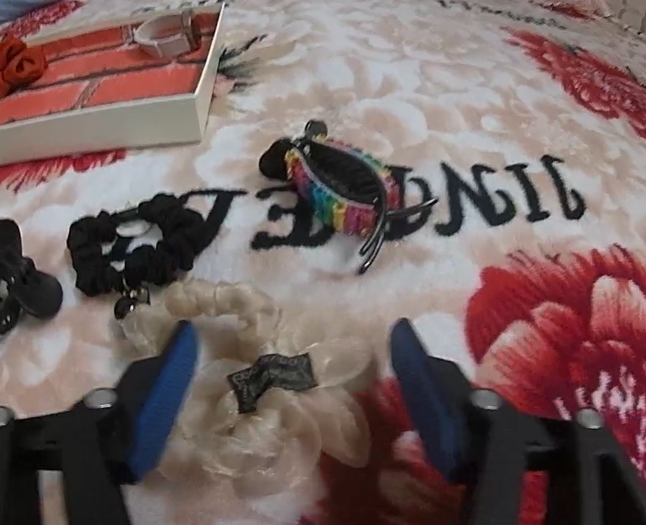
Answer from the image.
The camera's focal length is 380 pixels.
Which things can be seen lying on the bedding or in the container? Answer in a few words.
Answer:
Scrunchies, a rainbow hair clip, a white-sided tray, a silvery band and a black item
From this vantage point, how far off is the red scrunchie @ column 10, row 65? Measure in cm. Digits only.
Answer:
25.0
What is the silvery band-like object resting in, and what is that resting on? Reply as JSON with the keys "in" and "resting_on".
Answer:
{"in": "white-sided tray with a brick pattern", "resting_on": "floral blanket"}
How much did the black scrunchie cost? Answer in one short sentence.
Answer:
The photo can't tell us what it cost.
